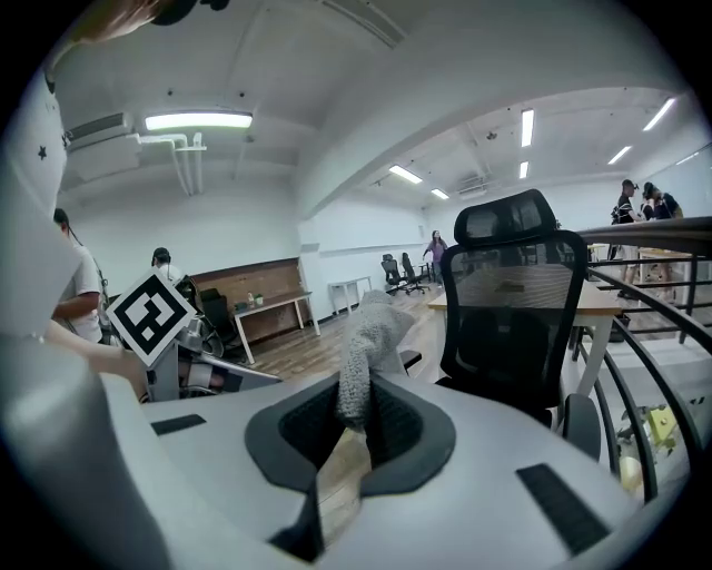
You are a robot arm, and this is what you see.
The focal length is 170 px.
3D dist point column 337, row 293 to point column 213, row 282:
240 centimeters.
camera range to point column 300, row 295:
255 centimeters.
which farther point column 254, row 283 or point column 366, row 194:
Point column 366, row 194.
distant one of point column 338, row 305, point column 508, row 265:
Point column 338, row 305.
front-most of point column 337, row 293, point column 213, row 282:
Point column 213, row 282.
